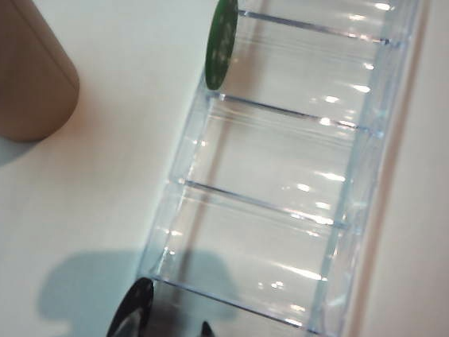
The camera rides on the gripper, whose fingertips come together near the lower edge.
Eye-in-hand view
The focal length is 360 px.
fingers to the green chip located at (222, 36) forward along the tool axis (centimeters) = 9.1
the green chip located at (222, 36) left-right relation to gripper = right
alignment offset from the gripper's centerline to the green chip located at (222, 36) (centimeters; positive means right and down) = 1.7, -6.4
